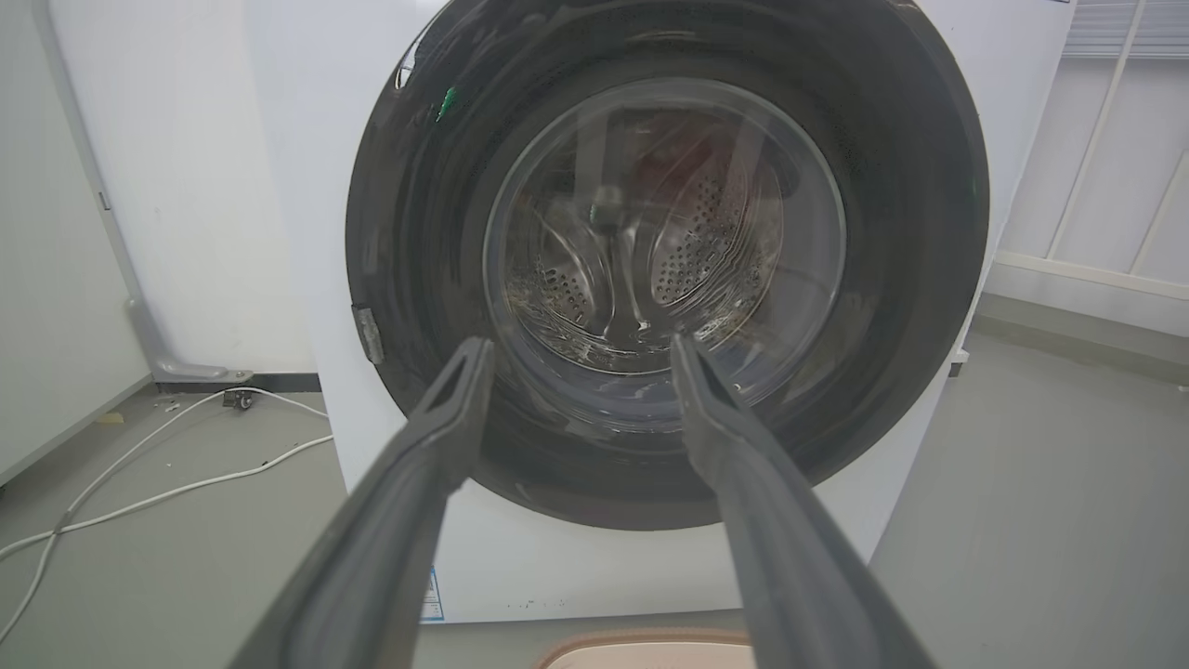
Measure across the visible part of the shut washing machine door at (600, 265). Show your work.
Actual size ≈ 49.4 cm
Edges: (346, 265), (981, 265)
Size in the image = 981 - 346 = 635 px
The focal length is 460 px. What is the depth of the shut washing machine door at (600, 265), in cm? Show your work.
Distance = focal length · actual size / size in the image = 460 · 49.4 / 635 = 35.8 cm
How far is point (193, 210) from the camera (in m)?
0.880
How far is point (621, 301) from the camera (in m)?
0.453
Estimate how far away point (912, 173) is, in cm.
33.1
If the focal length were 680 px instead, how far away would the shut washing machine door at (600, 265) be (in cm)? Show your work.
Distance = focal length · actual size / size in the image = 680 · 49.4 / 635 = 52.9 cm
